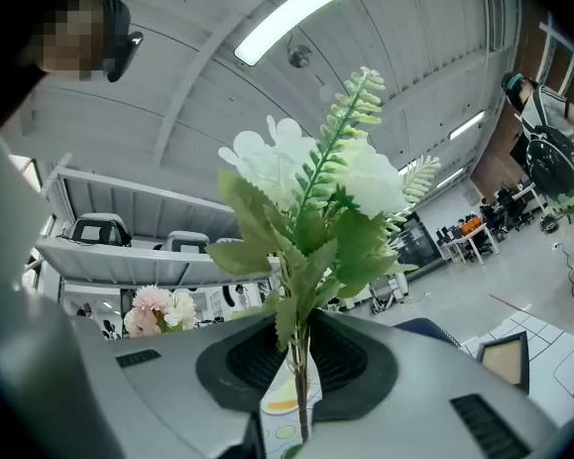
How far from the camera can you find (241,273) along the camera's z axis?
0.097 metres

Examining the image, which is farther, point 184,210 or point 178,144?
point 178,144

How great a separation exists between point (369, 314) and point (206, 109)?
516.6 cm

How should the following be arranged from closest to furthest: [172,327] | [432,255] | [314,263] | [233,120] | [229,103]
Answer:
[314,263], [172,327], [229,103], [233,120], [432,255]

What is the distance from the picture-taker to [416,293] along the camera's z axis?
2938 millimetres

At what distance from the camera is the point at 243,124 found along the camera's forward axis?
1.535 m

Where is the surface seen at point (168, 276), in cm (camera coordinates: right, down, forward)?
(-86.8, 32.6, 91.0)

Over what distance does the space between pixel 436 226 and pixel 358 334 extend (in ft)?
19.317

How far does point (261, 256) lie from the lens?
0.097 meters

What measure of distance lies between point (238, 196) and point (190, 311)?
0.209 meters

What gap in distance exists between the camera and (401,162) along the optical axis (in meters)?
2.646

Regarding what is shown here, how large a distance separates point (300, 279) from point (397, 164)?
12.615 ft

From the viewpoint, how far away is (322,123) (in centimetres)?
173.5

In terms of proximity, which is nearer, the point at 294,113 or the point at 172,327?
the point at 172,327

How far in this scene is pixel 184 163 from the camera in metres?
1.665

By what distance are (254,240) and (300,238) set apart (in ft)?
0.100

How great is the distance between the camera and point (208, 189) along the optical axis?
214.9cm

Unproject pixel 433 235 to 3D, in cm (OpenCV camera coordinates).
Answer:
(469.6, 14.3, 353.0)

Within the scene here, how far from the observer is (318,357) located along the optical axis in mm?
81

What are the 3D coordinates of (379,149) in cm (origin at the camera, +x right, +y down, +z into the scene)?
(165.2, -149.3, 225.9)

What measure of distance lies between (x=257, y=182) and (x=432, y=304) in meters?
4.399

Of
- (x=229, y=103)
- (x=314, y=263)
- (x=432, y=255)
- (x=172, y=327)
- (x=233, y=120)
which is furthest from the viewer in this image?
(x=432, y=255)

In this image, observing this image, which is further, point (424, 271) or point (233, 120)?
point (424, 271)
